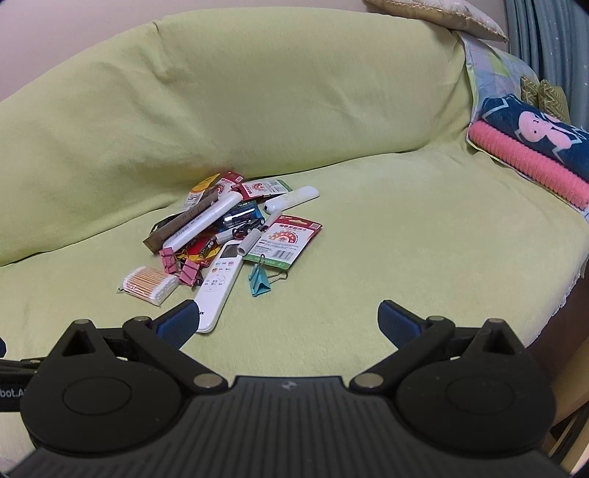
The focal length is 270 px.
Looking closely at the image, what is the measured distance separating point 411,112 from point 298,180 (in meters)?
0.395

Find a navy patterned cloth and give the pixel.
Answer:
(541, 129)

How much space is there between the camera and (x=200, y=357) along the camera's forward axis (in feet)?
0.883

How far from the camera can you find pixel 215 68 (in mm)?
489

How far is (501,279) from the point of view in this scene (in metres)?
0.300

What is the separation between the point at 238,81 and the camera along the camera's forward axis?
1.692 ft

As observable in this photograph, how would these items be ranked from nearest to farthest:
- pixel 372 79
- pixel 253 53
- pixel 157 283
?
1. pixel 157 283
2. pixel 253 53
3. pixel 372 79

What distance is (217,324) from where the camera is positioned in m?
0.309

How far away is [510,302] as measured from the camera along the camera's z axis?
273 millimetres

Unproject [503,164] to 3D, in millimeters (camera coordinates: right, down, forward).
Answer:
(645, -220, 656)

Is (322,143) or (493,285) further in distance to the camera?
(322,143)

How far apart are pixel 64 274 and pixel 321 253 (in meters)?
0.495

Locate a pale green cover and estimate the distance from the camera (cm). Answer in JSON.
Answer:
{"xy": [331, 110], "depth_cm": 60.0}

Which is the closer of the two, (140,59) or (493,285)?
(493,285)

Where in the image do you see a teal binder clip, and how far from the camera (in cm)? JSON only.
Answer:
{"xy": [260, 281], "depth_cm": 33.7}

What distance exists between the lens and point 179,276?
1.298ft

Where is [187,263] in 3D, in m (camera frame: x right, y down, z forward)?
(-0.164, 0.044, 0.394)

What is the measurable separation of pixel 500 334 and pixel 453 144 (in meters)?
0.894

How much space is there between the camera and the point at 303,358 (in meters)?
0.260

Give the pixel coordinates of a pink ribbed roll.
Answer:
(530, 162)

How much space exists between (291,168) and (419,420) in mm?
647
